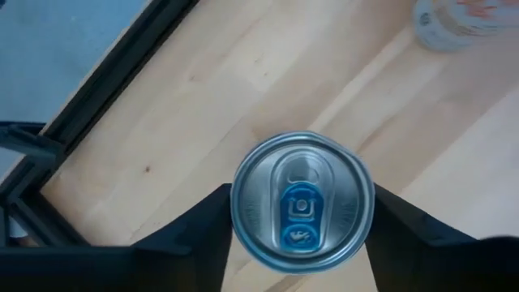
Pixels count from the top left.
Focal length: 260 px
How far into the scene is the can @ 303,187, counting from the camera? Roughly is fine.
3in
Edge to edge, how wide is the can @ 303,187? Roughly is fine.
2in
